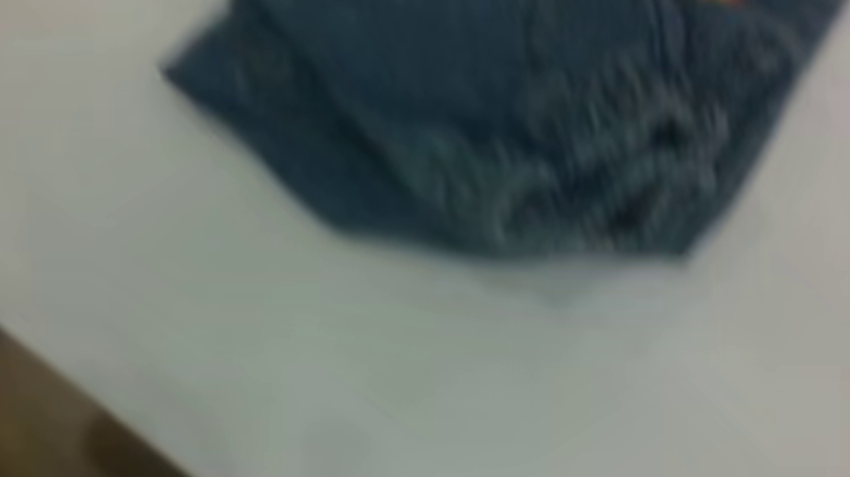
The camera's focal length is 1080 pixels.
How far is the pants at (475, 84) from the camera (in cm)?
53.3
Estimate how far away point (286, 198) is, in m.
0.539
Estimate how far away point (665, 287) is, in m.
0.512
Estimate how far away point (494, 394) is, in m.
0.503
